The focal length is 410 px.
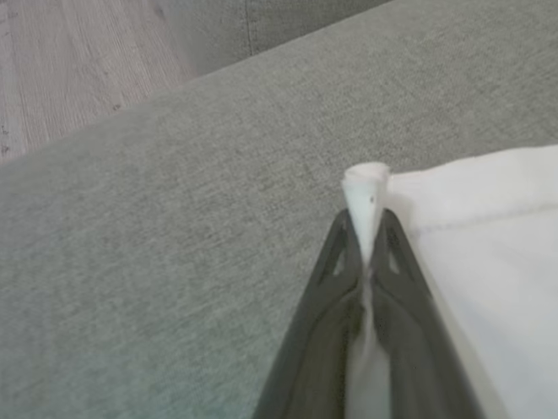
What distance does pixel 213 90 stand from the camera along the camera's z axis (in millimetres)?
145

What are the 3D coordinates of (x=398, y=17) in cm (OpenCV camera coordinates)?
(4.3, -7.0, 14.2)

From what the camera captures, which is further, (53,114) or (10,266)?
(53,114)

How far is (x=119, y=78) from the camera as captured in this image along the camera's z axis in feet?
2.209

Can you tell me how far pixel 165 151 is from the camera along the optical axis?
5.26 inches

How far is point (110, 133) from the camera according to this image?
0.480 feet

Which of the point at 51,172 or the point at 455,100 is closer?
the point at 455,100

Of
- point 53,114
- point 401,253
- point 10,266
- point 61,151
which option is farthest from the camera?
point 53,114

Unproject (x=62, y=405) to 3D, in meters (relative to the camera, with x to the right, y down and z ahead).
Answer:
(-0.047, 0.043, 0.102)

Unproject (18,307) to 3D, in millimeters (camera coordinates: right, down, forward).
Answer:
(-65, 25, 119)

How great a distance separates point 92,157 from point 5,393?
6.8cm

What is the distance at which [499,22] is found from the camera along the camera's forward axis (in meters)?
0.127

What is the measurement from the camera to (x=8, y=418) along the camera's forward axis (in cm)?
10.4

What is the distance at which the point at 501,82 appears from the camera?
0.113 m

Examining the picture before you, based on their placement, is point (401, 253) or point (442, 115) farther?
point (442, 115)

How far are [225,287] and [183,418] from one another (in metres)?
0.029

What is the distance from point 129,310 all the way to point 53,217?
4.3 centimetres

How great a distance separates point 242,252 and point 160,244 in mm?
23

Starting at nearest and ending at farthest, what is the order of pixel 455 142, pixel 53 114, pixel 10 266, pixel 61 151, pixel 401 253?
pixel 401 253, pixel 455 142, pixel 10 266, pixel 61 151, pixel 53 114

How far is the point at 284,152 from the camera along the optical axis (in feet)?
0.397

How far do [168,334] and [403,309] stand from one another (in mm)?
58

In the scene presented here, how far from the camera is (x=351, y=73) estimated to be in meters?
0.132

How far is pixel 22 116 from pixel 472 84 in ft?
2.349
